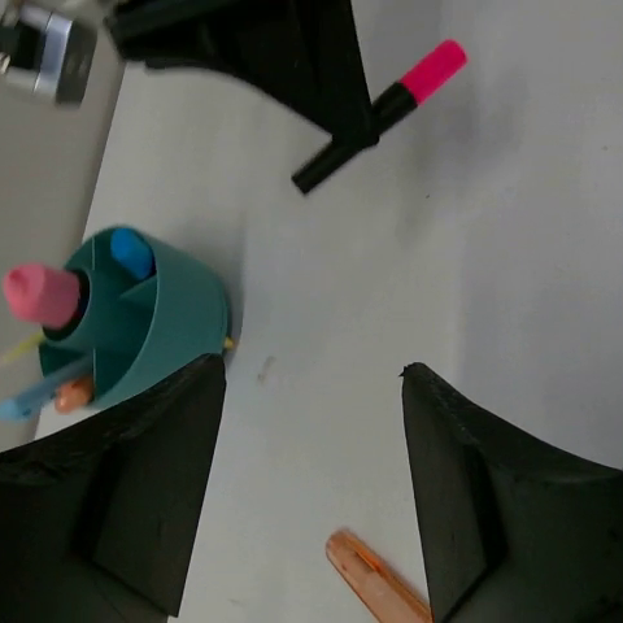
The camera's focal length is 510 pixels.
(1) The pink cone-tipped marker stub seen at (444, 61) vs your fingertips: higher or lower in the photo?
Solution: higher
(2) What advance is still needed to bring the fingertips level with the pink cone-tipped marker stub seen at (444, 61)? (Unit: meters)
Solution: roughly 0.170 meters
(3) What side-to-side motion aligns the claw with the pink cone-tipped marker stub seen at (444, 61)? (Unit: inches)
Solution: right 2.3 inches
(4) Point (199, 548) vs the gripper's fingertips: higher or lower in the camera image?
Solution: lower
